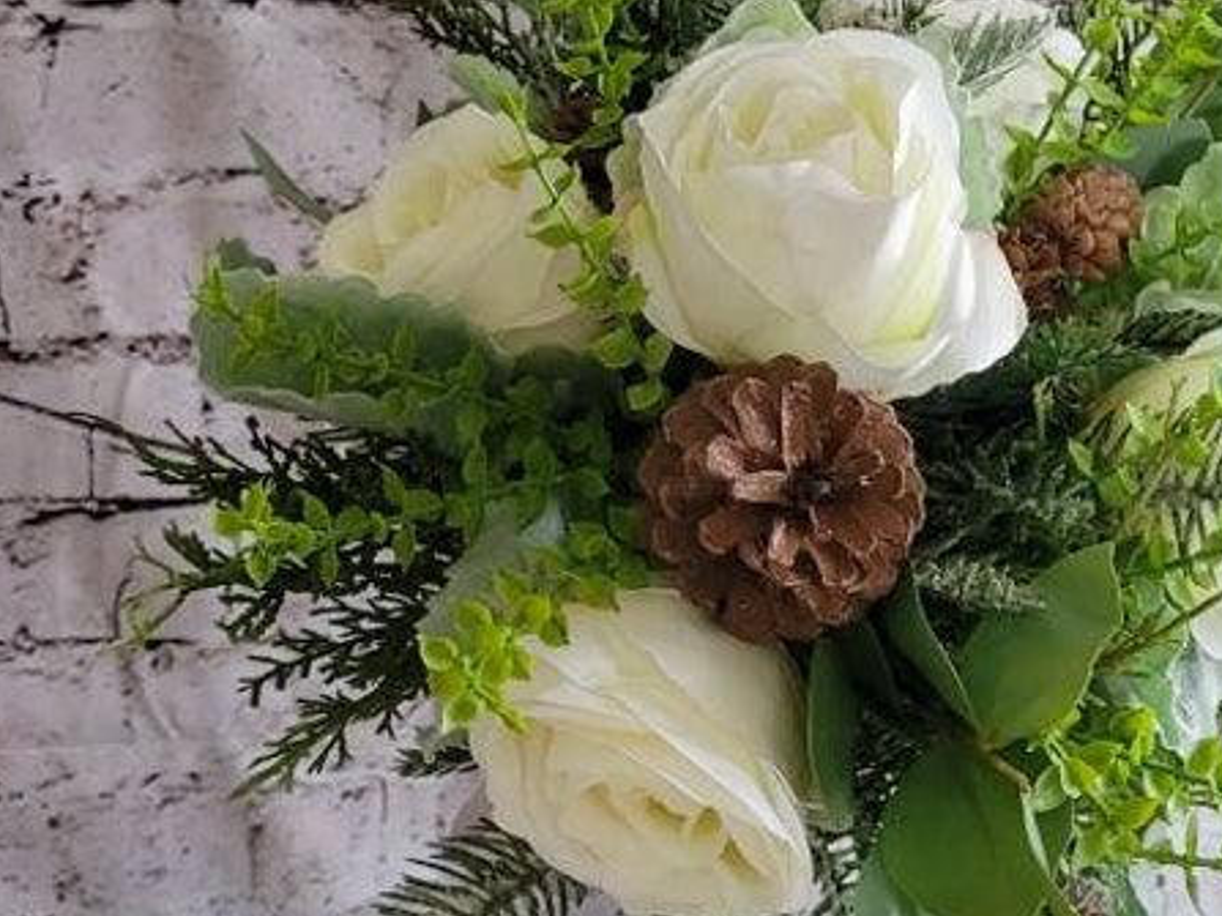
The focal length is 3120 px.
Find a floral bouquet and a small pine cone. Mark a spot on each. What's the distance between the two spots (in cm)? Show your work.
Floral bouquet: pixel (862, 463), depth ≈ 64.1 cm
Small pine cone: pixel (780, 499), depth ≈ 64.1 cm
Difference in the image plane ≈ 1.8 cm
Depth difference = 64.1 − 64.1 = 0.0 cm
Straight-line distance = √(difference in the image plane² + depth difference²) = √(1.8² + 0.0²) = 1.8 cm
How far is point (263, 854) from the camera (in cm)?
97.3
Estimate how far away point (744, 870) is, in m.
0.656
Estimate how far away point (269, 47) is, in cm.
87.3
